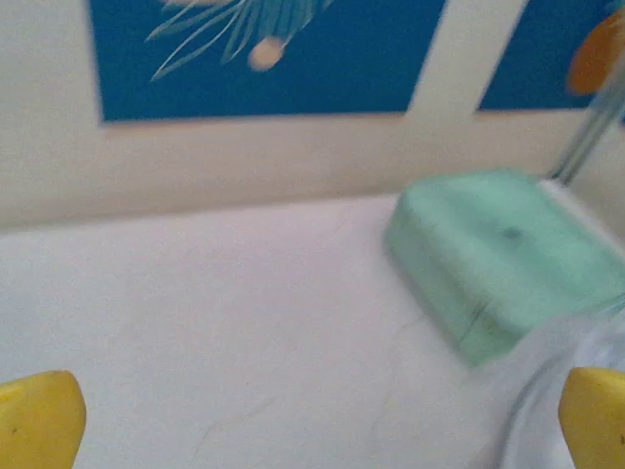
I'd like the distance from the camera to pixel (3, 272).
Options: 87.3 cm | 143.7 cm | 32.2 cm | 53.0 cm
53.0 cm
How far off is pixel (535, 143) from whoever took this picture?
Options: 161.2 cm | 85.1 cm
85.1 cm
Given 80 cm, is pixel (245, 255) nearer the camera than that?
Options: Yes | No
Yes
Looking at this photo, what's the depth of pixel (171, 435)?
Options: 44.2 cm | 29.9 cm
44.2 cm
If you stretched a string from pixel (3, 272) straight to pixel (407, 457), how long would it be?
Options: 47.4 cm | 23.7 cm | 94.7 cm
47.4 cm
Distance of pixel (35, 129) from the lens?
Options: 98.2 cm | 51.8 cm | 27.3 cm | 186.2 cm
51.8 cm
